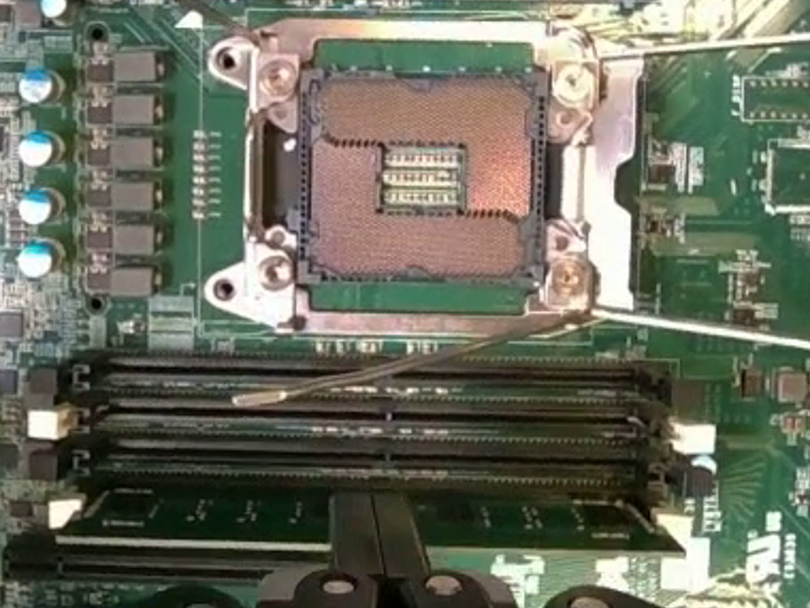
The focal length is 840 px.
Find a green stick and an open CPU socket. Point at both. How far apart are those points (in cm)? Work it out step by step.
Green stick: at (163, 517), depth ≈ 19.1 cm
Open CPU socket: at (425, 176), depth ≈ 20.4 cm
Offset across the image ≈ 10.0 cm
Depth offset = 20.4 - 19.1 = 1.3 cm
Distance = √(offset across the image² + depth offset²) = √(10.0² + 1.3²) = 10.1 cm
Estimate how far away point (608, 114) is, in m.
0.193
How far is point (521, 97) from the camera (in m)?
0.201
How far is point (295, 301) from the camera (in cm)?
20.6
